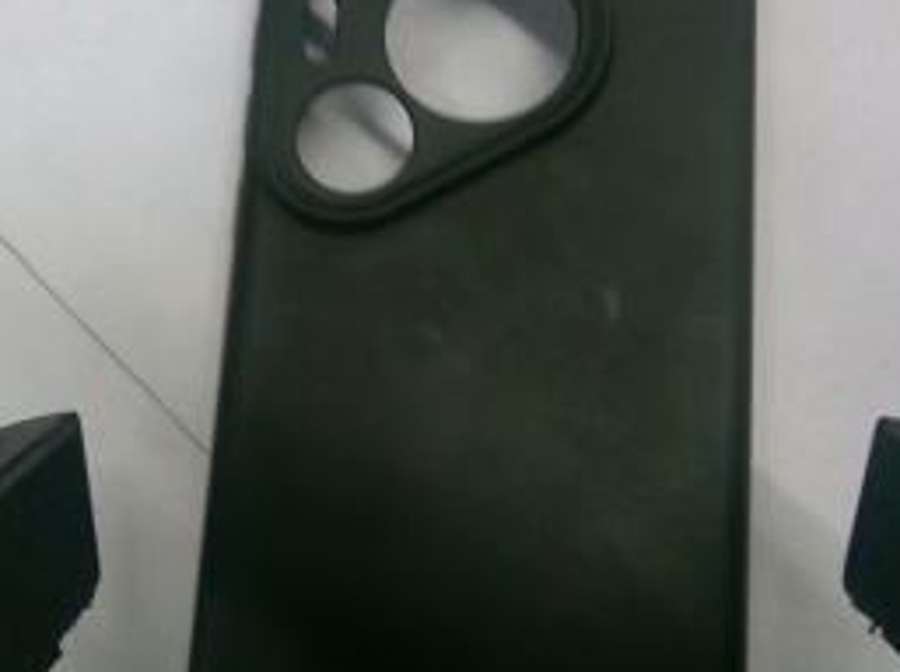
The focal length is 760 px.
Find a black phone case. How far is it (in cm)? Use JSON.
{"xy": [492, 421], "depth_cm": 11.1}
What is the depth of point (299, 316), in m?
0.114
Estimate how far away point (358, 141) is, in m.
0.125
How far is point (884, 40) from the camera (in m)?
0.121
